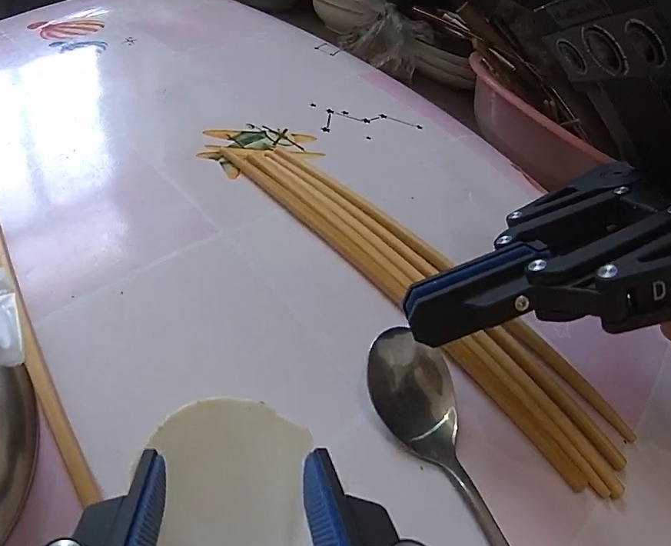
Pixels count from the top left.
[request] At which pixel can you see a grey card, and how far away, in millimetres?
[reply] no grey card visible
[request] what depth is the single loose chopstick at
No need to be exact.
[reply] 133 millimeters
[request] Where in the image do you see the pink counter, and how far from the camera (in millimetres)?
[reply] <111, 156>, 245 millimeters
[request] Along the viewing direction, how far away is the surface at <82, 34>? No need to be exact.
[reply] 365 millimeters
[request] Find a metal spoon and give the pixel.
[reply] <413, 387>
